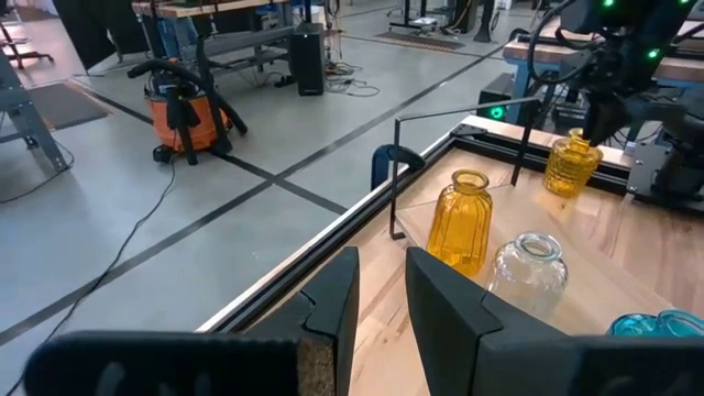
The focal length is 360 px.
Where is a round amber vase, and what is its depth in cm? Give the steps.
Position in the image: (573, 161)
Opposite edges: (552, 191), (585, 140)
Size in the image = sqrt((585 - 552)^2 + (191 - 140)^2) = 61 px
True size ≈ 9.3 cm
Distance from the camera = focal length * true size / size in the image = 360 * 9.3 / 61 = 54.9 cm
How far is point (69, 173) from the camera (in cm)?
235.4
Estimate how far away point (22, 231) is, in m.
1.86
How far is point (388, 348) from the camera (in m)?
0.37
